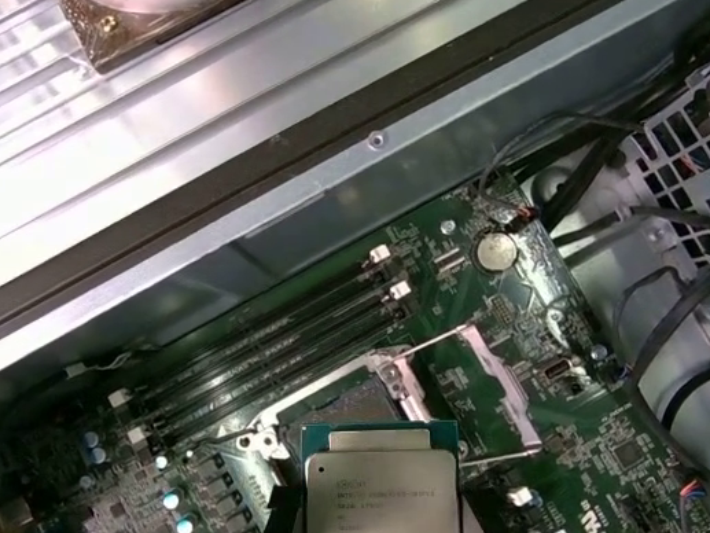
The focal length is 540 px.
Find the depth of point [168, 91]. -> 32.5cm
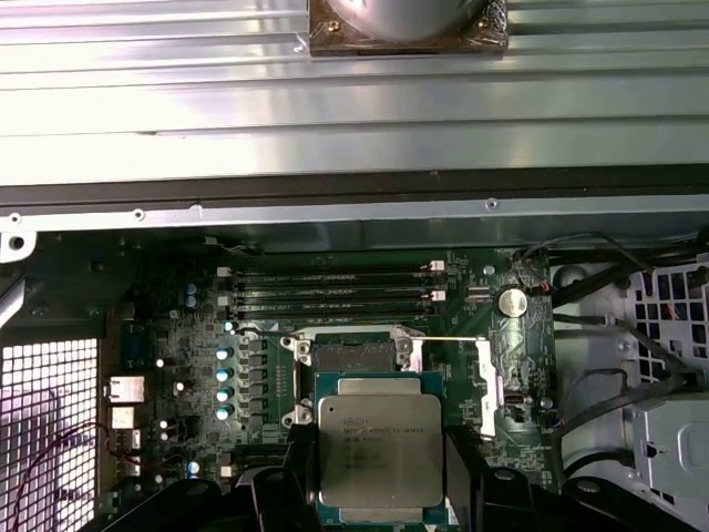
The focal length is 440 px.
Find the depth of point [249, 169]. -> 34.5cm
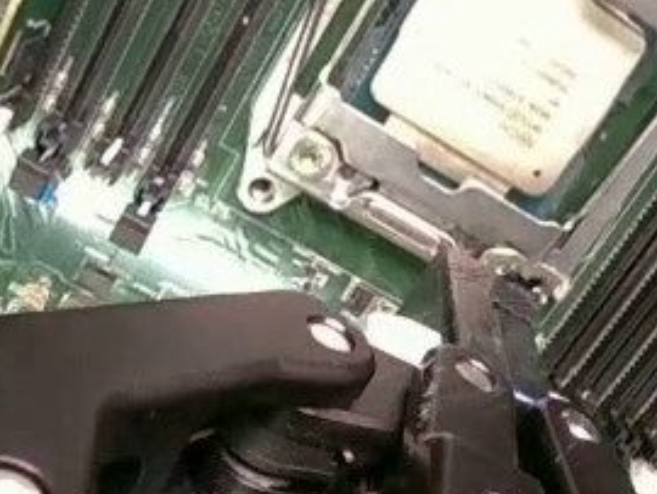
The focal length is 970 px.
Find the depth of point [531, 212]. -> 19.9cm
